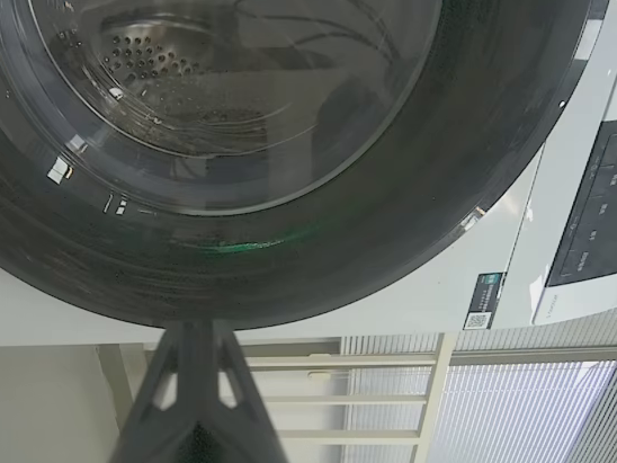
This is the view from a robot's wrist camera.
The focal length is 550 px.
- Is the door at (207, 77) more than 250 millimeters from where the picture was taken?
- Yes.
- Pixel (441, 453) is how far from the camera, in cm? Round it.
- ~231 centimeters.
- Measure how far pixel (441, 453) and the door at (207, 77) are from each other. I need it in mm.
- ~2231 millimeters.
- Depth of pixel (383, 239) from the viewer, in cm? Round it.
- ~44 centimeters.
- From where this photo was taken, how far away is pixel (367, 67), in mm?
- ~421 millimeters.
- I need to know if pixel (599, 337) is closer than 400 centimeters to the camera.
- Yes.
